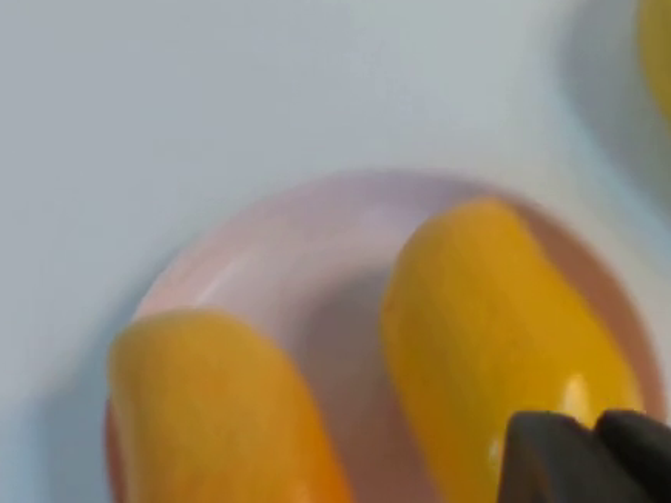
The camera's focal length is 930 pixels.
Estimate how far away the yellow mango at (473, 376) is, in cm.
28.2
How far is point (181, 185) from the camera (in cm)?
39.9
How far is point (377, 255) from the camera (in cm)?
35.8
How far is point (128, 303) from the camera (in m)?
0.375
